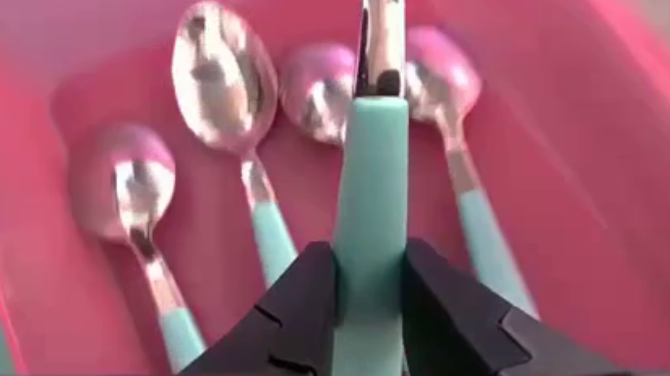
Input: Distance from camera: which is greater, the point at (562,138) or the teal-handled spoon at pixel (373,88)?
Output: The point at (562,138).
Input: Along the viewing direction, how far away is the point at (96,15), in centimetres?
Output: Roughly 20.5 centimetres from the viewpoint.
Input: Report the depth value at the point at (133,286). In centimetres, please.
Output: Its depth is about 19.5 centimetres.
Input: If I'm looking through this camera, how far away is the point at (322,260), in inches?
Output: It's about 3.7 inches away.
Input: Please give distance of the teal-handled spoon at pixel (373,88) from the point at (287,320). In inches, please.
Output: I get 1.8 inches.
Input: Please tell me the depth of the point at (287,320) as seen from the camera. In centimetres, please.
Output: That's 7.1 centimetres.
